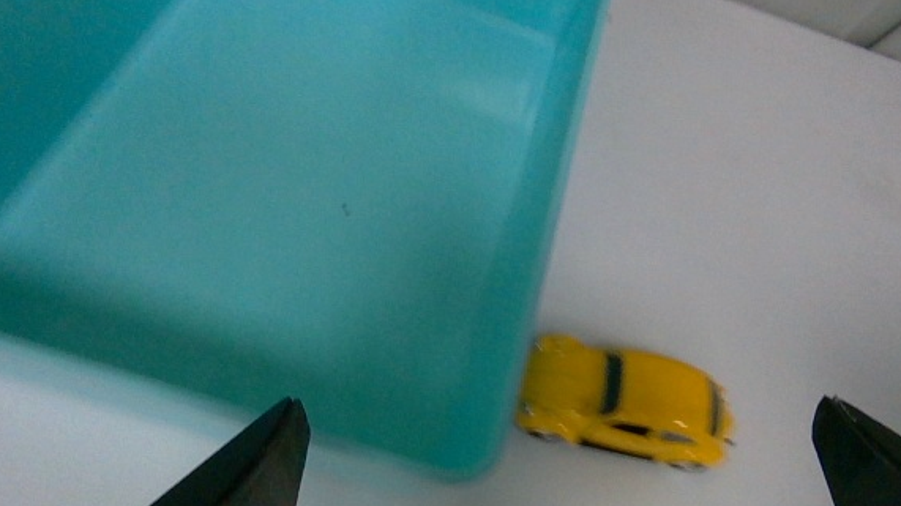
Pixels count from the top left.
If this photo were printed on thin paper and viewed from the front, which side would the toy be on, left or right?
right

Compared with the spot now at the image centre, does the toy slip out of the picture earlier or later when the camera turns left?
earlier

